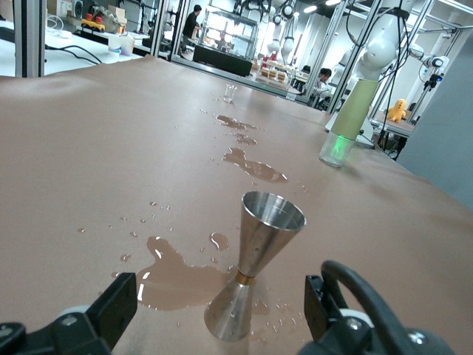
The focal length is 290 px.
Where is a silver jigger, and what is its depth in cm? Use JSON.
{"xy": [267, 240], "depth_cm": 18.9}
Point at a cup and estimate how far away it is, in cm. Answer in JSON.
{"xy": [227, 99], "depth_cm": 118.5}
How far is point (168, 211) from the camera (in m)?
0.362
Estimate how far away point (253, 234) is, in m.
0.191
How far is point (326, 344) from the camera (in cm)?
8.9
